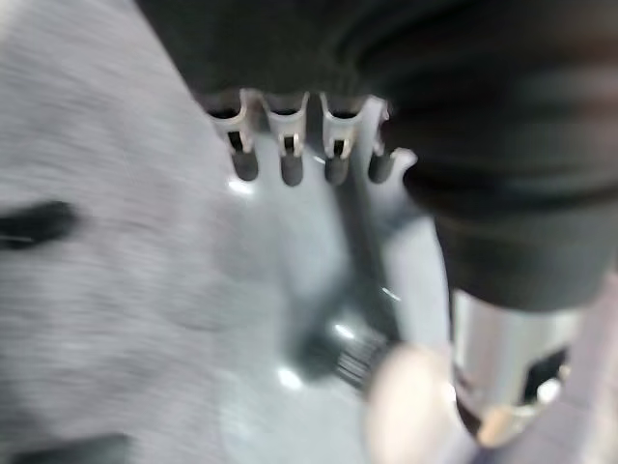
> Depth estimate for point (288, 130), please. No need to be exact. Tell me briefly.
About 15 centimetres from the camera.
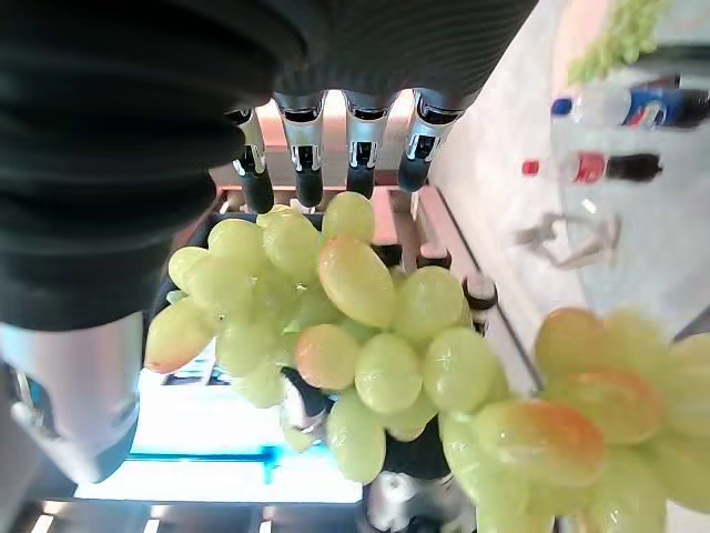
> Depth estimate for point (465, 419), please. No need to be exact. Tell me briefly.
About 12 centimetres from the camera.
